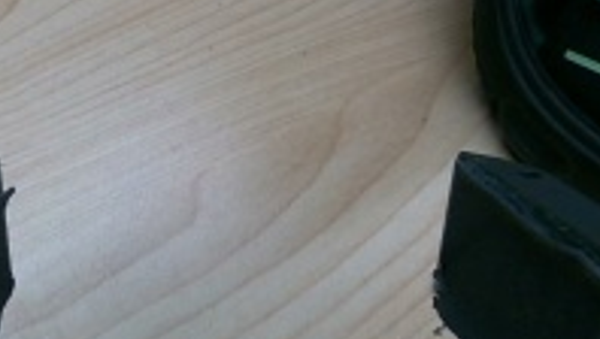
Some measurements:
What distance separates the surface at (371, 10) from the surface at (331, 131)? Use a full sentence.
distance from the surface at (371, 10) to the surface at (331, 131) is roughly 0.055 meters
What distance separates the surface at (522, 68) from the surface at (71, 164)? Use a full sentence.
distance from the surface at (522, 68) to the surface at (71, 164) is roughly 0.133 meters
What distance separates the surface at (474, 164) from the surface at (295, 134)? Use a full sentence.
distance from the surface at (474, 164) to the surface at (295, 134) is roughly 0.109 meters
Work out how far the surface at (474, 164) is from the camera's viewpoint. Tell me briefly.
The depth at the surface at (474, 164) is 0.105 meters.
Tell me the distance from the camera to the surface at (371, 10). Use a full sentence.
The image puts the surface at (371, 10) at a depth of 0.242 meters.
